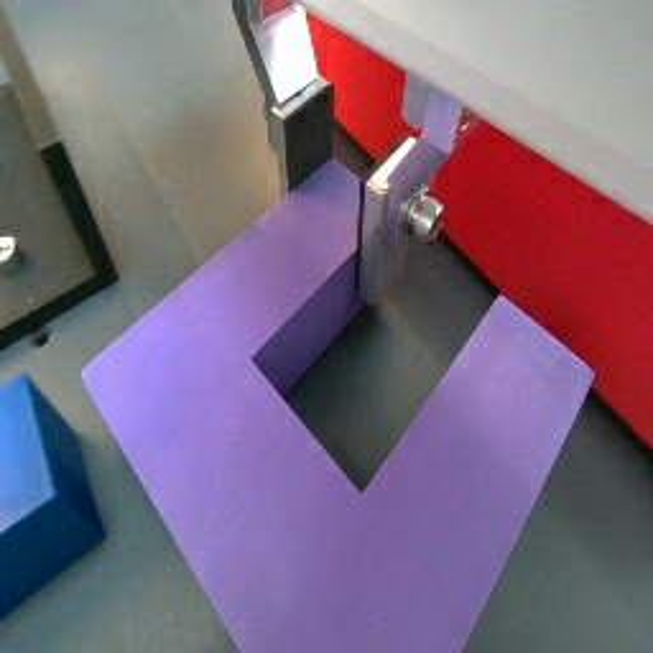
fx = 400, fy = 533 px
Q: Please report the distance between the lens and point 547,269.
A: 13.7 cm
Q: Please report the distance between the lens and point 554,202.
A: 12.6 cm
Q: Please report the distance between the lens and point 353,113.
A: 19.2 cm
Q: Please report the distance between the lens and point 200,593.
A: 11.0 cm
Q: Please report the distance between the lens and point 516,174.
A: 13.4 cm
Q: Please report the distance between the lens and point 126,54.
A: 23.0 cm
